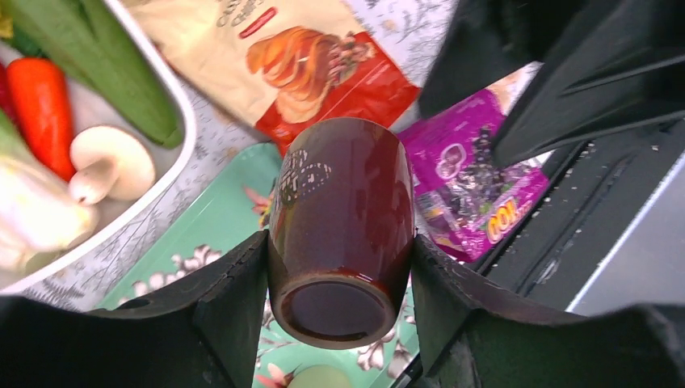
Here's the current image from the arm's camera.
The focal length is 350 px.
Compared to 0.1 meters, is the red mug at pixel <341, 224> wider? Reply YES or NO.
NO

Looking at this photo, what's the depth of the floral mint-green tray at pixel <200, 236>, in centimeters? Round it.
Around 38 centimeters.

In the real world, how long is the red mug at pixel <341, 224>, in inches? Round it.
It comes to about 4 inches.

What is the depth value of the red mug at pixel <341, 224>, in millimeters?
114 millimeters from the camera.

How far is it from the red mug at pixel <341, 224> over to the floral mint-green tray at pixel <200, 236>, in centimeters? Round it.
I get 31 centimeters.

